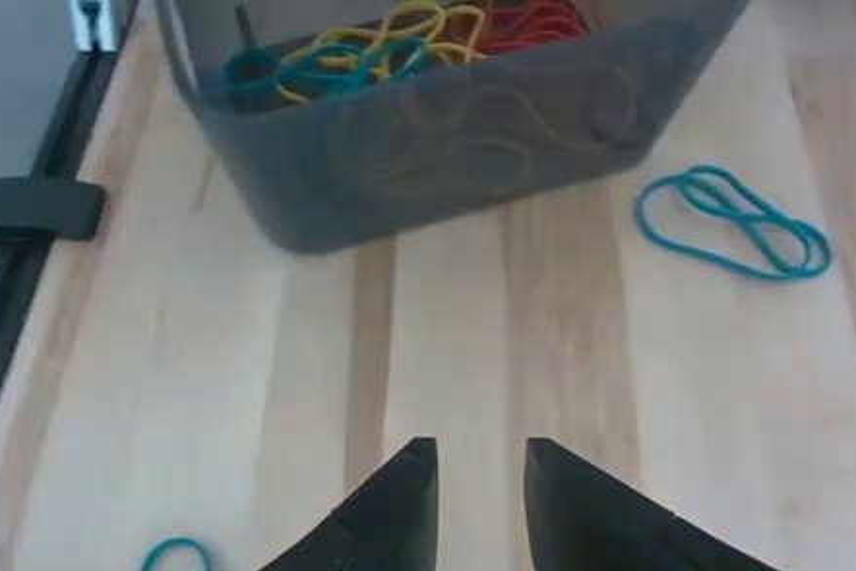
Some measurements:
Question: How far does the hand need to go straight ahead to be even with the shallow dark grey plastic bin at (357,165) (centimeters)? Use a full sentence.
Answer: The approach depth from the fingertips to the shallow dark grey plastic bin at (357,165) is about 12.5 centimeters.

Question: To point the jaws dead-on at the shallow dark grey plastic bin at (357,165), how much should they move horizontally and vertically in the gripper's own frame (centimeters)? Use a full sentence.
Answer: To center the shallow dark grey plastic bin at (357,165) on the tool axis, the gripper moves 3.3 centimeters left and 4.0 centimeters up.

